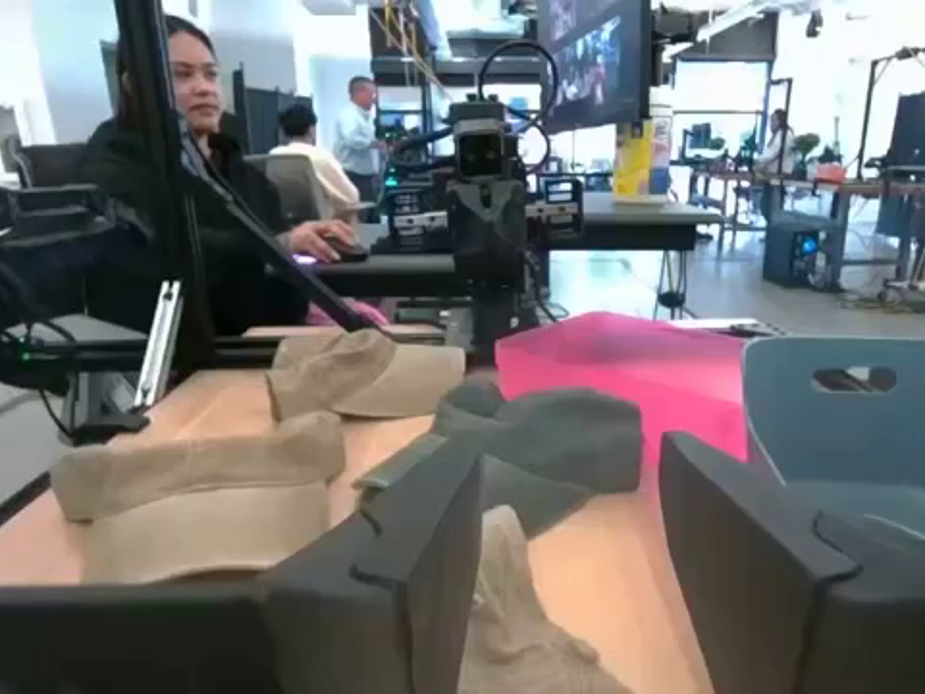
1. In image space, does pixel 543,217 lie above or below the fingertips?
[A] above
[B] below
A
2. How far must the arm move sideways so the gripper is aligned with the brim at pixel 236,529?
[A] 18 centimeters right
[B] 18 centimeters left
B
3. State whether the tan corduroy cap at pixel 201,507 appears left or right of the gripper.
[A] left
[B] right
A
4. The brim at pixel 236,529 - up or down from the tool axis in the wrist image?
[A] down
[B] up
A
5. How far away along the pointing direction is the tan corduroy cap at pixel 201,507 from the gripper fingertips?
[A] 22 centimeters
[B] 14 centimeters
A
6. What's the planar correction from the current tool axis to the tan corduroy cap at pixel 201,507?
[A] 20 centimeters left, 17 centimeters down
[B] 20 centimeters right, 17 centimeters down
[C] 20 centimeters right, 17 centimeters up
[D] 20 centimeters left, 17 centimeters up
A
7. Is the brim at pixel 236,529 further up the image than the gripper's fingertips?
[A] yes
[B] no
B
